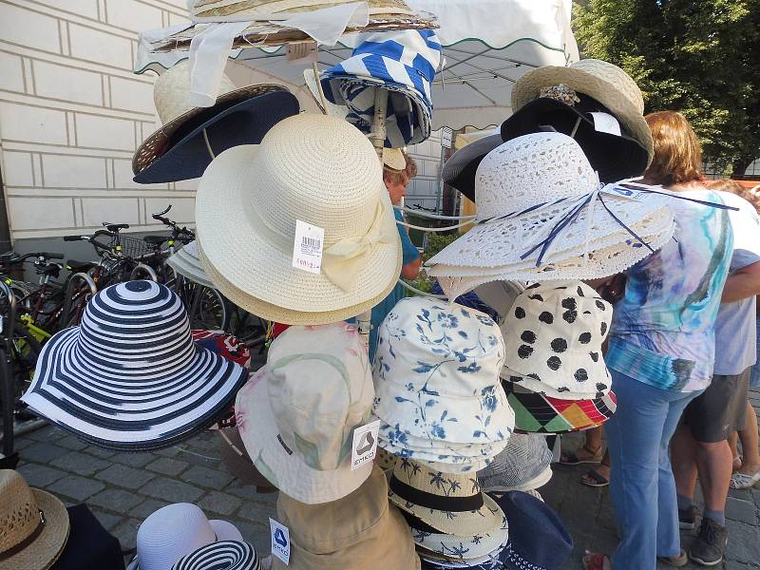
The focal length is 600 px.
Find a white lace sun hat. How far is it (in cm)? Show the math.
Pixel: (551, 218)
Opposite edges: (426, 264), (667, 205)
Size in the image = √((667 − 426)² + (264 − 205)²) = 248 px
True size ≈ 42.2 cm
Distance = focal length × true size / size in the image = 600 × 42.2 / 248 = 102.1 cm
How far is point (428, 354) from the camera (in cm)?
93.2
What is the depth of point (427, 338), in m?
0.941
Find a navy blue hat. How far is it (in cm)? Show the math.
Pixel: (218, 138)
Opposite edges: (134, 172), (292, 94)
Size in the image = √((292 − 134)² + (172 − 94)²) = 176 px
True size ≈ 36.9 cm
Distance = focal length × true size / size in the image = 600 × 36.9 / 176 = 125.8 cm
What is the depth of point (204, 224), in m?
0.970
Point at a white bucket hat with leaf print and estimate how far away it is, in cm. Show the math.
Pixel: (309, 411)
Opposite edges: (297, 499), (320, 326)
Size in the image = √((320 − 297)² + (499 − 326)²) = 175 px
True size ≈ 25.8 cm
Distance = focal length × true size / size in the image = 600 × 25.8 / 175 = 88.5 cm
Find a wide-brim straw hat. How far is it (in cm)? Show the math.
Pixel: (133, 372)
Opposite edges: (36, 370), (247, 374)
Size in the image = √((247 − 36)² + (374 − 370)²) = 211 px
True size ≈ 37.5 cm
Distance = focal length × true size / size in the image = 600 × 37.5 / 211 = 106.6 cm
